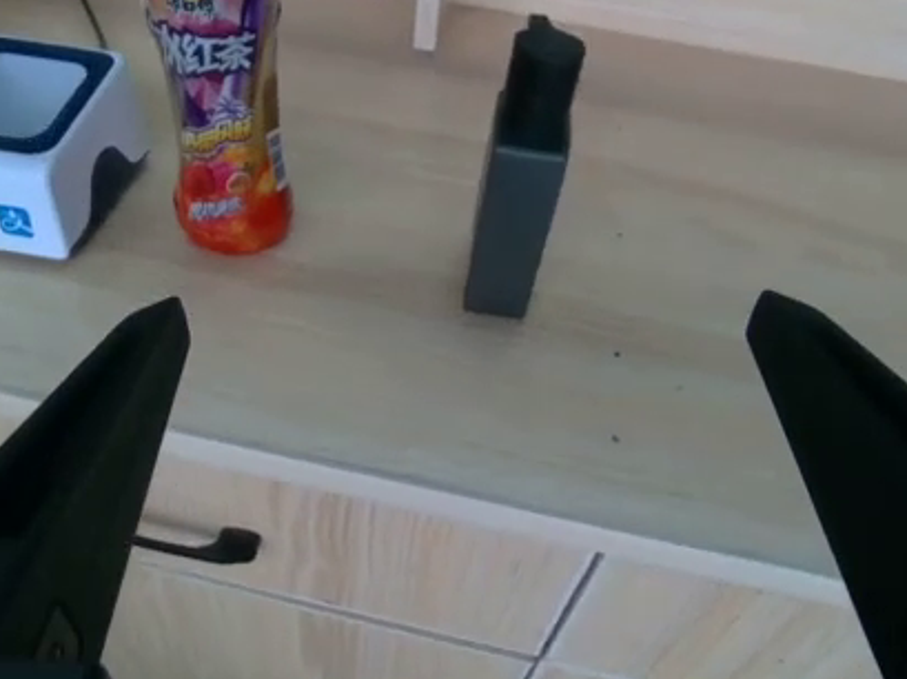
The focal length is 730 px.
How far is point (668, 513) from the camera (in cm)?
31.7
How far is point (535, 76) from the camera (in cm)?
30.7
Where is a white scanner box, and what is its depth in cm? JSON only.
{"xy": [7, 145], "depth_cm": 35.8}
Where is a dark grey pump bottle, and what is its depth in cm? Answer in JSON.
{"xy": [517, 178], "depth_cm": 32.2}
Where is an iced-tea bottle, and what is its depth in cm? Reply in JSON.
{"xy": [220, 94], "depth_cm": 33.1}
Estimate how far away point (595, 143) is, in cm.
49.1
